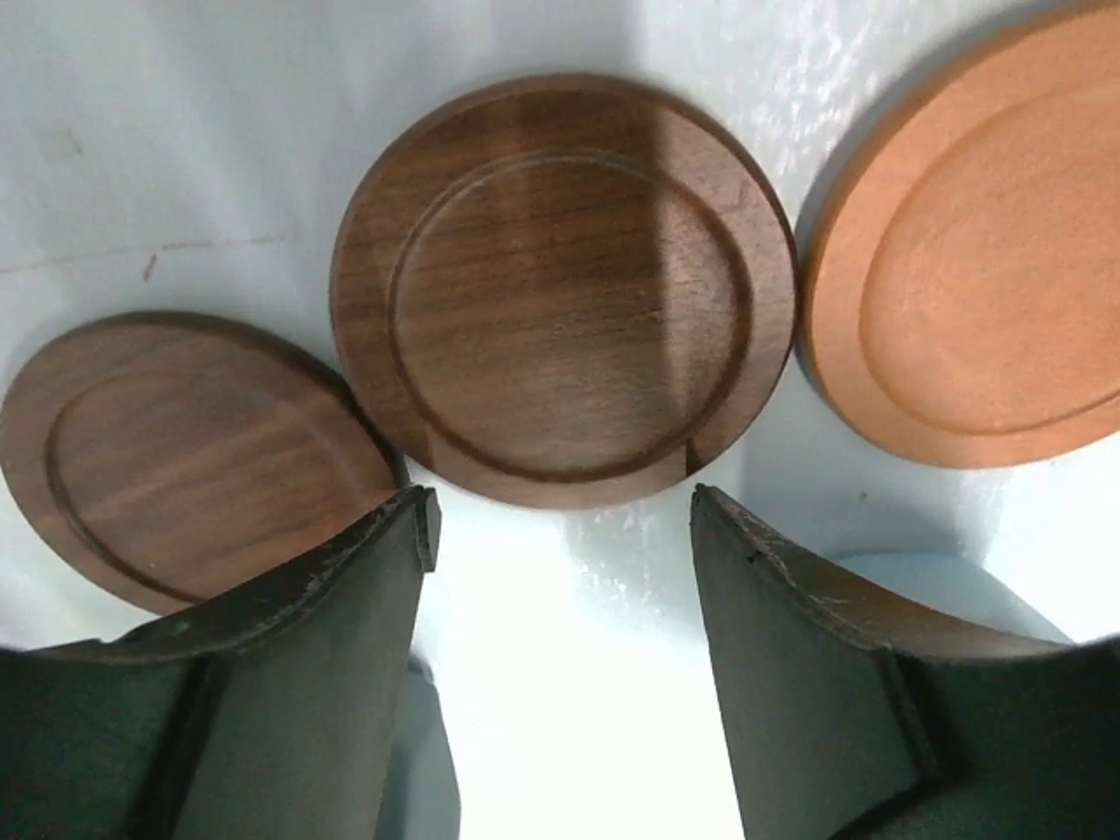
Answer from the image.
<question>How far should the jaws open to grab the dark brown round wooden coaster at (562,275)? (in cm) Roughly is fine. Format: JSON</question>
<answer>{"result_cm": 9}</answer>
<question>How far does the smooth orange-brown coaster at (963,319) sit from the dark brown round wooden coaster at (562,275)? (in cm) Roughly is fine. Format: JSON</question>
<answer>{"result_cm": 8}</answer>
